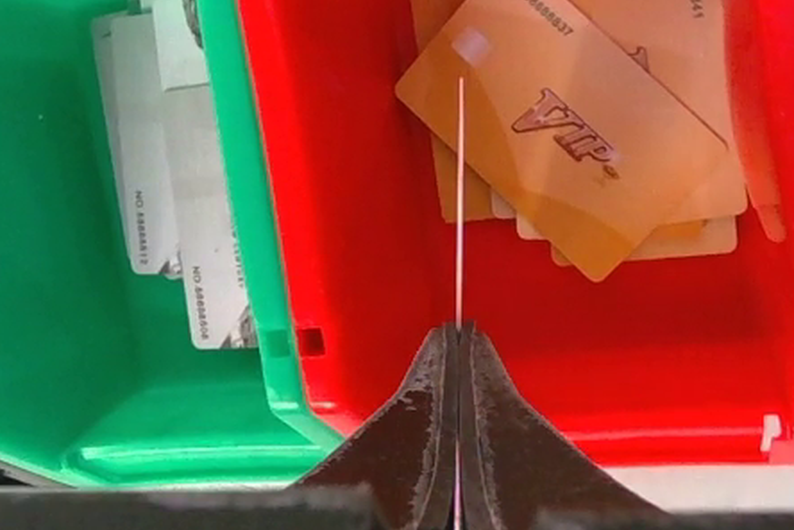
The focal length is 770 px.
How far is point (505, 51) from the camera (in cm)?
22.7
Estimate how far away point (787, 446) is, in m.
0.189
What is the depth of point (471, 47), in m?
0.230
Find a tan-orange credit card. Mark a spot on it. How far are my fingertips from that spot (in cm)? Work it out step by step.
Where the fingertips would meet: at (457, 342), depth ≈ 14.9 cm
Tan-orange credit card: at (589, 145), depth ≈ 22.5 cm
Ahead = object depth − fingertip depth = 22.5 − 14.9 = 7.6 cm
Right of the fingertips ≈ 3.7 cm
Down from the fingertips ≈ -4.8 cm
Straight-line distance = √(ahead² + right² + down²) = √(7.6² + 3.7² + (-4.8)²) = 9.7 cm
